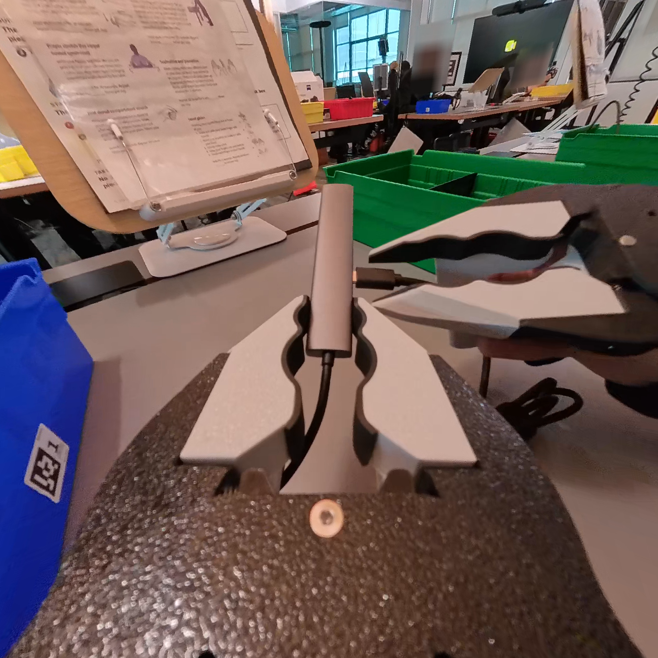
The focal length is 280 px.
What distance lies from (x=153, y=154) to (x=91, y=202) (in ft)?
0.280

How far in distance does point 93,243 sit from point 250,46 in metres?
1.721

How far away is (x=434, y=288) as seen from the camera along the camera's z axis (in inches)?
5.09

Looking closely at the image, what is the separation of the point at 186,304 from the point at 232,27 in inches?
14.43

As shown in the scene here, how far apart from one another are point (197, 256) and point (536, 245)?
0.445 metres

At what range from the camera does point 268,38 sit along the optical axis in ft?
1.281

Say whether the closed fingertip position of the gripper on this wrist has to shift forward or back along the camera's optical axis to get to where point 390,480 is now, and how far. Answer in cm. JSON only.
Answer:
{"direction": "back", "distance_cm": 9.4}

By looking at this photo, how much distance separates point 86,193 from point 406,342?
1.193 feet

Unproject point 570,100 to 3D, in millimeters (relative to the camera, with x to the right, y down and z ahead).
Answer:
(2979, -2822, 3411)

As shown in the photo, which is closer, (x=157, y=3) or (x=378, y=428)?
(x=378, y=428)

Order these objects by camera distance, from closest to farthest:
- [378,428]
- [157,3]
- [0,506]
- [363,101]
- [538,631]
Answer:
[538,631]
[378,428]
[0,506]
[157,3]
[363,101]

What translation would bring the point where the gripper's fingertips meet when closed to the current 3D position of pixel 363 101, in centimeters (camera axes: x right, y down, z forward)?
(23.9, -155.0, 174.6)

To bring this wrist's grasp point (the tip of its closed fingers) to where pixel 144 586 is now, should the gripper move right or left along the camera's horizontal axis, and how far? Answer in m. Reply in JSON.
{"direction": "left", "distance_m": 0.028}

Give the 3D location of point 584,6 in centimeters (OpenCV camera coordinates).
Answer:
(69.9, -88.3, 75.7)

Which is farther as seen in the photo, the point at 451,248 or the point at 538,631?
the point at 451,248

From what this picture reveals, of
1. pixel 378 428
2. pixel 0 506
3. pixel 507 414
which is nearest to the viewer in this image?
pixel 378 428

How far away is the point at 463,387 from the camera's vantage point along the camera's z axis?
0.083 meters

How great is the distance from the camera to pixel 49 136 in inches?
10.55

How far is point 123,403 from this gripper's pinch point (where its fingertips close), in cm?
20.8

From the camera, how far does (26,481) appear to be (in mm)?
146

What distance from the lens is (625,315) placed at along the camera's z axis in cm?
11.2

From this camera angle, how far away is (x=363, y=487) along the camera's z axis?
17.4 centimetres

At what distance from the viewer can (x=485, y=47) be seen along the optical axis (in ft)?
14.856

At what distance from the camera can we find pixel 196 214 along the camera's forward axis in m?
0.350

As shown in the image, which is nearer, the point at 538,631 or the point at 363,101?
the point at 538,631

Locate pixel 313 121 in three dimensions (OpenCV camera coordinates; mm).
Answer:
(-104, -1351, 1795)
